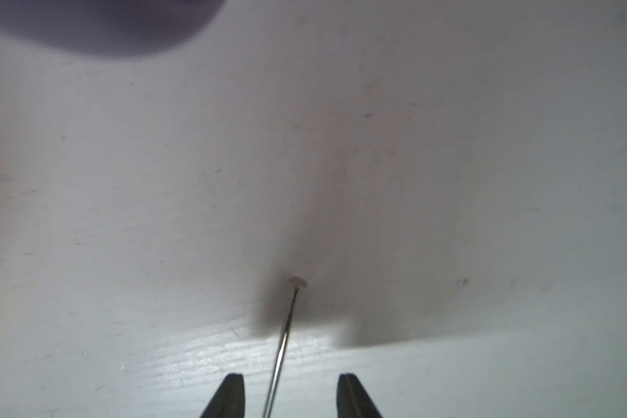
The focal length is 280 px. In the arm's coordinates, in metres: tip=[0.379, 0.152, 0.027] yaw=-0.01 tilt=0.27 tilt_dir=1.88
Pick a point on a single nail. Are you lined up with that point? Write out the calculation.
Single nail: pixel (282, 350)
Spot straight below the gripper: (294, 354)
Offset right in the picture ≈ -0.005 m
Offset up in the picture ≈ 0.002 m
Picture right, in the arm's axes = (cos(yaw), sin(yaw)) = (cos(-0.01), sin(-0.01)) = (1.000, -0.010)
Picture up, in the arm's axes = (-sin(yaw), cos(yaw)) = (0.010, 1.000)
Move = offset right * picture right + offset up * picture up = -0.005 * (1.000, -0.010) + 0.002 * (0.010, 1.000) = (-0.005, 0.002) m
Target = tip + move = (0.379, 0.152) + (-0.005, 0.002) = (0.374, 0.154) m
Distance to move = sqrt((-0.005)^2 + 0.002^2) = 0.005 m
Lined up (within 0.02 m)? 0.005 < 0.02, so yes
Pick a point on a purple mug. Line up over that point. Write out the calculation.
Purple mug: pixel (81, 14)
Spot straight below the gripper: (294, 354)
Offset right in the picture ≈ -0.068 m
Offset up in the picture ≈ 0.111 m
Picture right, in the arm's axes = (cos(yaw), sin(yaw)) = (cos(-0.01), sin(-0.01)) = (1.000, -0.010)
Picture up, in the arm's axes = (-sin(yaw), cos(yaw)) = (0.010, 1.000)
Move = offset right * picture right + offset up * picture up = -0.068 * (1.000, -0.010) + 0.111 * (0.010, 1.000) = (-0.067, 0.112) m
Target = tip + move = (0.379, 0.152) + (-0.067, 0.112) = (0.312, 0.264) m
Distance to move = sqrt((-0.067)^2 + 0.112^2) = 0.131 m
Already lined up (within 0.02 m)? 0.131 >= 0.02, so no
